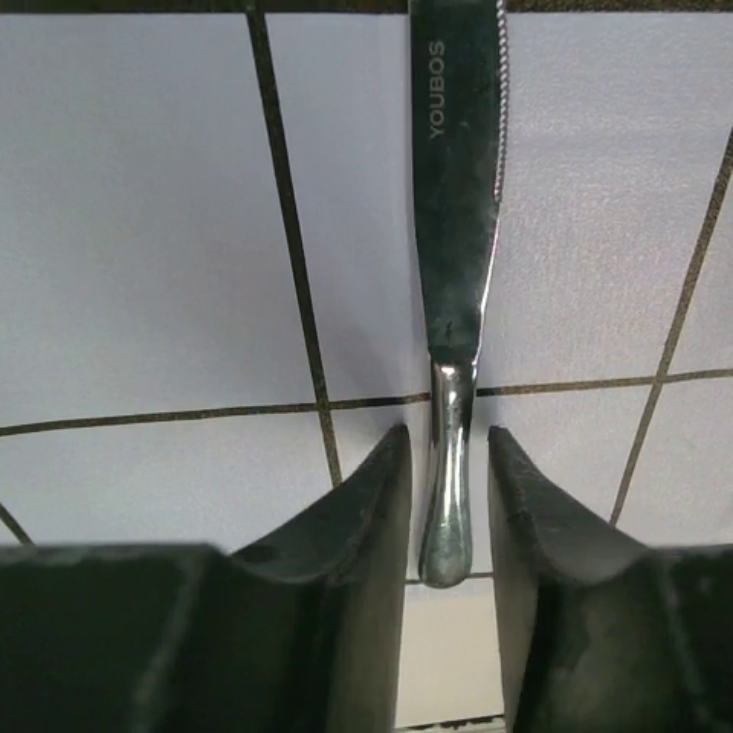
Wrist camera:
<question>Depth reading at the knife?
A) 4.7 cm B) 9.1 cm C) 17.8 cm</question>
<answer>B</answer>
